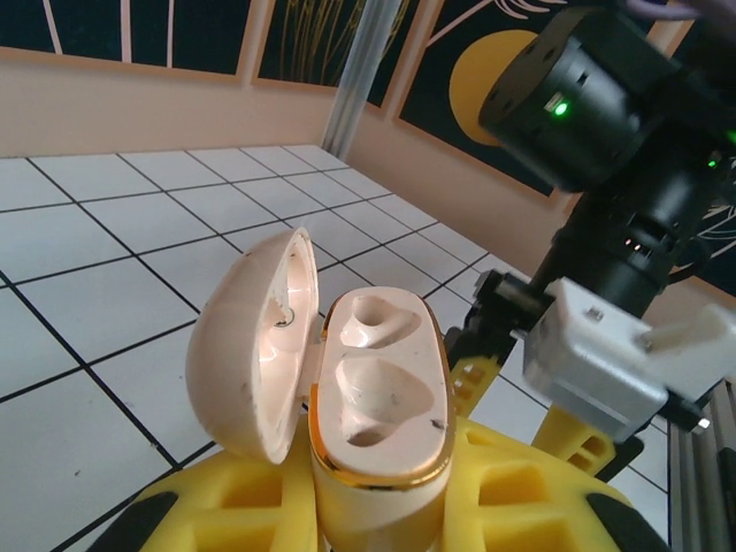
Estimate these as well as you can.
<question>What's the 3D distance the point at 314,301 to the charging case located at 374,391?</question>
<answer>approx. 2.7 centimeters</answer>
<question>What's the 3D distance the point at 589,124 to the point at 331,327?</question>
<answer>approx. 17.5 centimeters</answer>
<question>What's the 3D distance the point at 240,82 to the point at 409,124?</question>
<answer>approx. 31.6 centimeters</answer>
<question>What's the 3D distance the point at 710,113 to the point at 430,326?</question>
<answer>approx. 19.8 centimeters</answer>
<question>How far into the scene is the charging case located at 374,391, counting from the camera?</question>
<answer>approx. 7.9 centimeters</answer>
